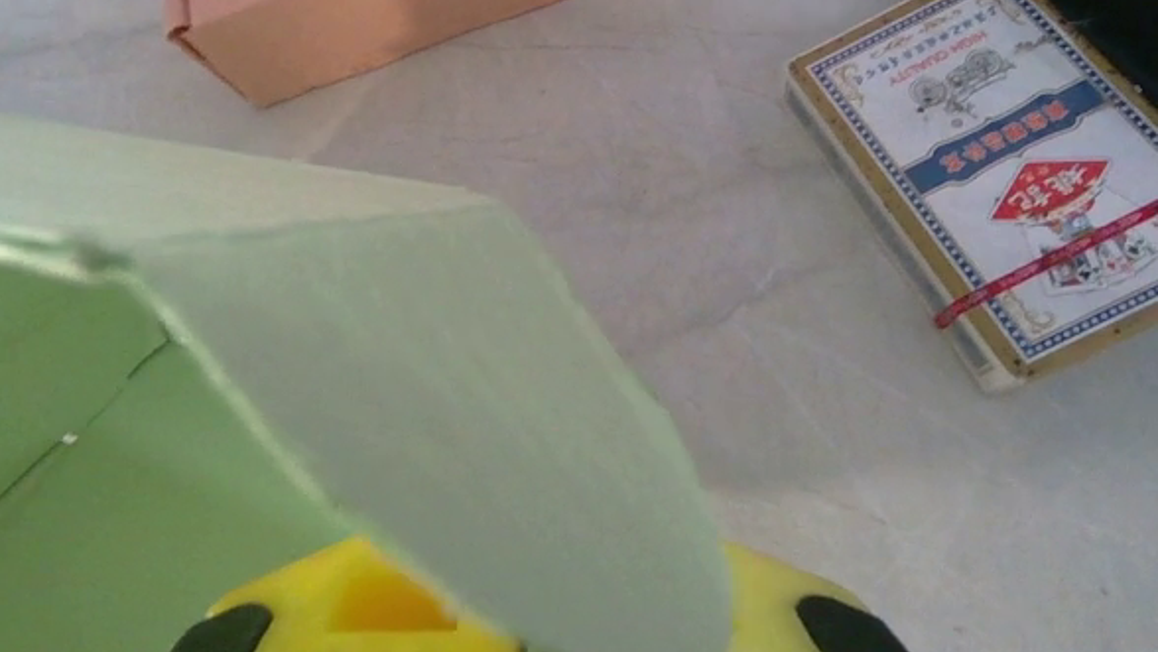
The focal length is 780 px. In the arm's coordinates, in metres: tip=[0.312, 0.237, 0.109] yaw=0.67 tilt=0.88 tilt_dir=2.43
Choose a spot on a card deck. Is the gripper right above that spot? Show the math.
Card deck: at (993, 158)
Spot straight below the gripper: (620, 536)
Error right in the picture: about 0.089 m
Error up in the picture: about 0.076 m
Picture right, in the arm's axes = (cos(yaw), sin(yaw)) = (cos(0.67), sin(0.67)) = (0.784, 0.621)
Picture up, in the arm's axes = (-sin(yaw), cos(yaw)) = (-0.621, 0.784)
Move = error right * picture right + error up * picture up = 0.089 * (0.784, 0.621) + 0.076 * (-0.621, 0.784) = (0.023, 0.115) m
Goal = tip + move = (0.312, 0.237) + (0.023, 0.115) = (0.335, 0.352) m
Length of the move = sqrt(0.023^2 + 0.115^2) = 0.117 m
Lined up (within 0.02 m)? 0.117 >= 0.02, so no
